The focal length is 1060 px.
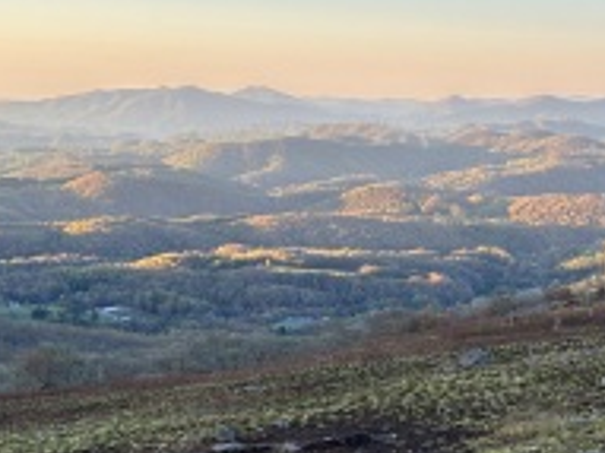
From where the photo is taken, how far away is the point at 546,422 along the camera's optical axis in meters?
34.8

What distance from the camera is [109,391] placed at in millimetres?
61911

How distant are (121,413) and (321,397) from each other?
9143 millimetres

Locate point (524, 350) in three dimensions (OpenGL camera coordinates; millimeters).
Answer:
(11537, -6538, -54844)

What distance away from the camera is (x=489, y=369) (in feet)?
163

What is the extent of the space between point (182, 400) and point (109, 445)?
12.2 meters

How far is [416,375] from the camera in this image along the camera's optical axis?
50835mm

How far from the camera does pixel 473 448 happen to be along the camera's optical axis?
106 ft

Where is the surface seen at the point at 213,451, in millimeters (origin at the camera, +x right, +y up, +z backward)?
(-2757, -7436, -36496)

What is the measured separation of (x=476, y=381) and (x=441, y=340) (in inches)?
892

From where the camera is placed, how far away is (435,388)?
45809 millimetres

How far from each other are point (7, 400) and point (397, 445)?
1287 inches

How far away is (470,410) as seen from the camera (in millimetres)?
39527

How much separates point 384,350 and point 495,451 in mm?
36297

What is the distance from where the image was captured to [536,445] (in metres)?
30.6

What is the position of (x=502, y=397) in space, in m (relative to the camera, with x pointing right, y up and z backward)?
(7.82, -6.82, -41.46)

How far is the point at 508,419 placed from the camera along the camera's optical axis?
3673cm
